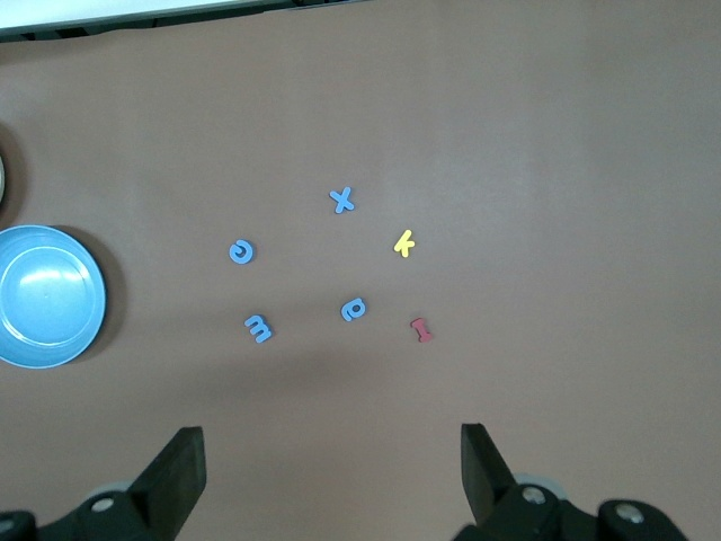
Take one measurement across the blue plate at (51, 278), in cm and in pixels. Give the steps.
Actual size ~ 19.2 cm
Opposite edges: (52, 229), (52, 366)
Size in pixels = 366 - 229 = 137 px
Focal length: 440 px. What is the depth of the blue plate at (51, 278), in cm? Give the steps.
Distance from the camera = focal length * actual size / size in pixels = 440 * 19.2 / 137 = 61.7 cm
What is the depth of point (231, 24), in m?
0.585
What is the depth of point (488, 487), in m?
0.116
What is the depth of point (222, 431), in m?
0.618
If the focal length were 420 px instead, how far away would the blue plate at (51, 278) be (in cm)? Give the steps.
Distance from the camera = focal length * actual size / size in pixels = 420 * 19.2 / 137 = 58.9 cm
